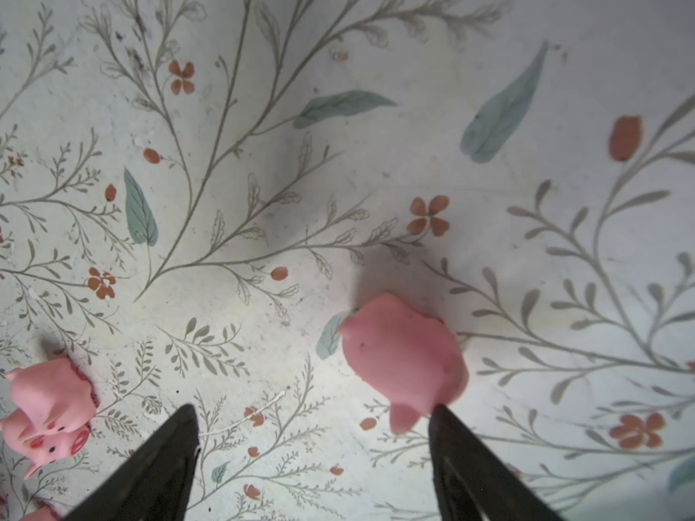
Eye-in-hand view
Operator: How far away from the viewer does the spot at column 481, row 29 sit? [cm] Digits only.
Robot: 8.6
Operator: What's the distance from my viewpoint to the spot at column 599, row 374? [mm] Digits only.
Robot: 114
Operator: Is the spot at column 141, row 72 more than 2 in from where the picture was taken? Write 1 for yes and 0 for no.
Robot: 1
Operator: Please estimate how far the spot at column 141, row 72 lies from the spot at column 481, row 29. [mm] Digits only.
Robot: 119
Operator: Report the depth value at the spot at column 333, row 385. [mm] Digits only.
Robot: 136
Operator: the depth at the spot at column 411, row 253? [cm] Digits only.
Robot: 11.0
